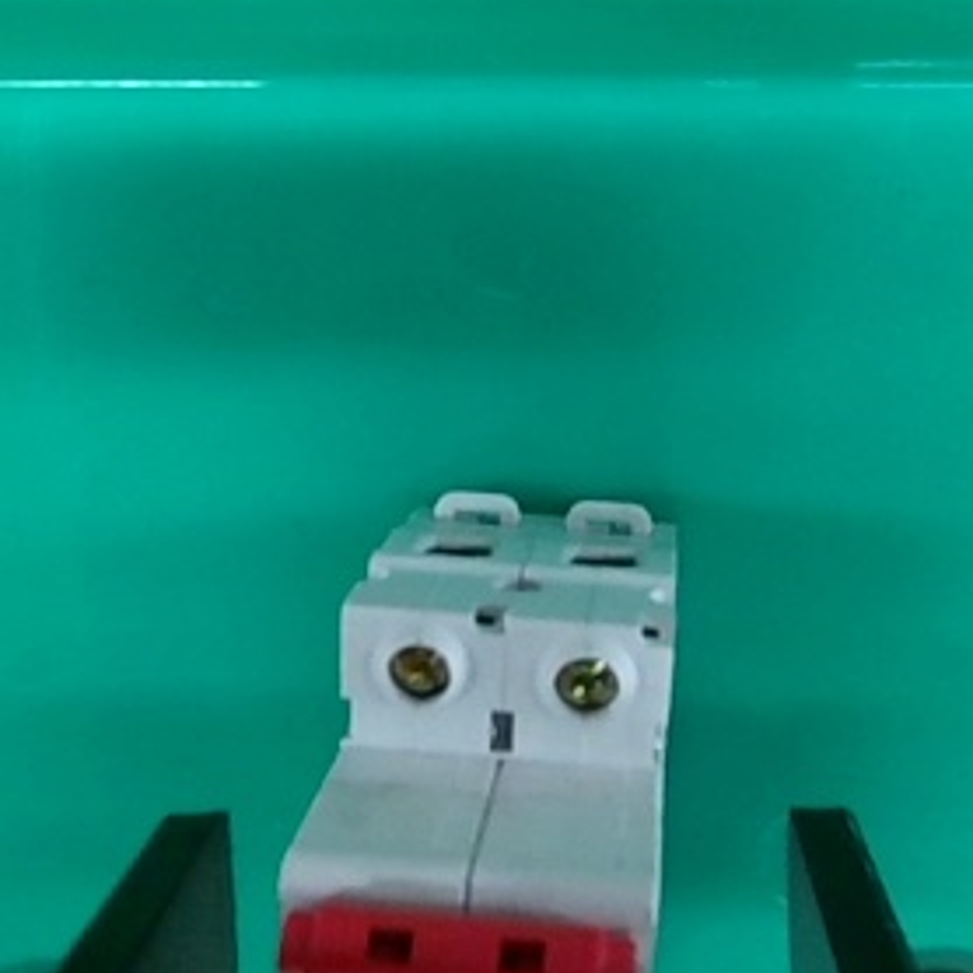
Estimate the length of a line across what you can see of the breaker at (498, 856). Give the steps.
Physical size ≈ 3.5 cm
Edge pixels: (294, 844), (660, 867)
Size in the image = √((660 − 294)² + (867 − 844)²) = 367 px
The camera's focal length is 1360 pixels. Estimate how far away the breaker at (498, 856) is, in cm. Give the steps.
Distance = focal length × physical size / size in the image = 1360 × 3.5 / 367 = 13.0 cm
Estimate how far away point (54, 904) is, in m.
0.204
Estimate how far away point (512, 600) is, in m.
0.150
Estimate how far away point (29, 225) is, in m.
0.180
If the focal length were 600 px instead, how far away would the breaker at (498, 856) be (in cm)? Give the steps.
Distance = focal length × physical size / size in the image = 600 × 3.5 / 367 = 5.7 cm
